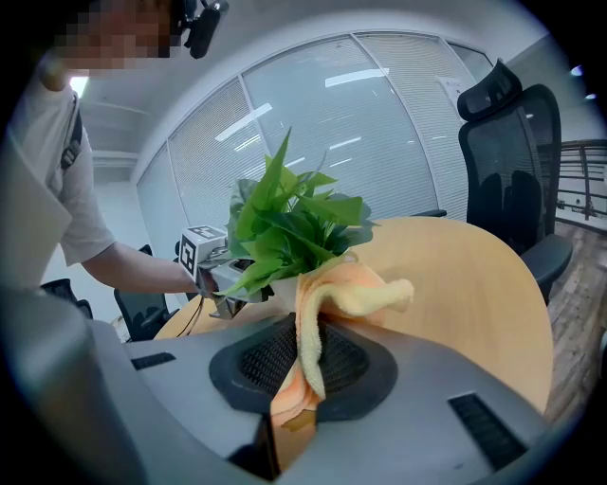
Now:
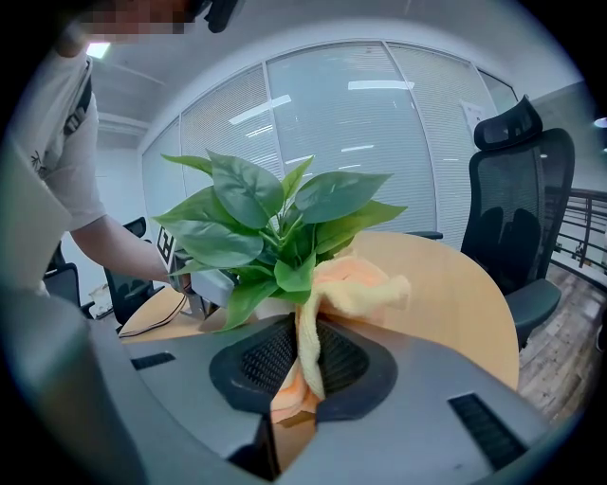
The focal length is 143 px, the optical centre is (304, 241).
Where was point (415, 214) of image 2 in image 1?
[416, 196]
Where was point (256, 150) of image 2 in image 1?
[247, 161]
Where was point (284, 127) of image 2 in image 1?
[271, 134]
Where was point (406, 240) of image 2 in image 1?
[413, 222]
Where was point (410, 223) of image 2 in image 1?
[412, 205]
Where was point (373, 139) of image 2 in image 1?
[359, 131]
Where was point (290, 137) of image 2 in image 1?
[279, 144]
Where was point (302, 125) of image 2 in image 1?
[288, 130]
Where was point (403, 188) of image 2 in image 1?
[398, 173]
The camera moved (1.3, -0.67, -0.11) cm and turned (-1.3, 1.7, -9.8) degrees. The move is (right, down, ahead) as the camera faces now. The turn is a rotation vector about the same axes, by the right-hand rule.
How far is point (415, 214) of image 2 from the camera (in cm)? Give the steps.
Match in image 1: (416, 196)
Lens distortion: too large to triangulate
Depth ~ 91.0 cm
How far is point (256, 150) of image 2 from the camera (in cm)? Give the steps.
Match in image 1: (247, 161)
Lens distortion: too large to triangulate
Depth ~ 101.2 cm
